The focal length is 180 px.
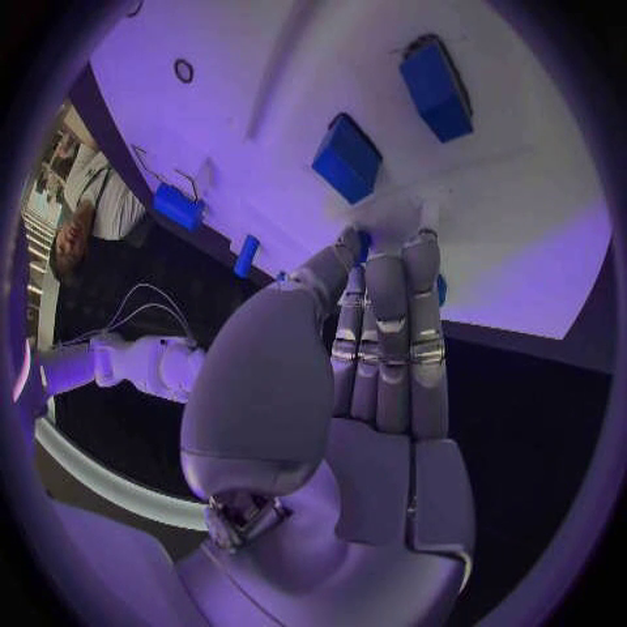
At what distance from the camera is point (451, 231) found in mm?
72

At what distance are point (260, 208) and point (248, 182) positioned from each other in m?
0.027

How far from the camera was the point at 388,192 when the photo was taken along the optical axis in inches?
2.85

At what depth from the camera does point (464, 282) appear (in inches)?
3.94

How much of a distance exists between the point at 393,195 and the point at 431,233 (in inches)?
0.91

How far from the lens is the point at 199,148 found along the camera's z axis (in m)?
0.091

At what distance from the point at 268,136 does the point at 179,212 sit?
0.510 ft

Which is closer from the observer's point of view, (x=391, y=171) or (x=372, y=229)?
(x=391, y=171)

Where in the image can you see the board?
(261, 79)

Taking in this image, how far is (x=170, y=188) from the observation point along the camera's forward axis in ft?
0.457

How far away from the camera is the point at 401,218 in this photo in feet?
0.273

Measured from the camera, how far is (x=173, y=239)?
1.484 ft

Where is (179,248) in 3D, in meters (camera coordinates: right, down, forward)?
(-0.459, -0.173, 0.473)

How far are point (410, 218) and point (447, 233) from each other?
22 mm

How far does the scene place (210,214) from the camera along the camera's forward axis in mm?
199

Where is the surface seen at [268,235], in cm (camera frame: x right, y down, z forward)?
(-5.0, -6.5, 17.6)

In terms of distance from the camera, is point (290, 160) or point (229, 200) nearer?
point (290, 160)

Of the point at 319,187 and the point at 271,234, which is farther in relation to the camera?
the point at 271,234
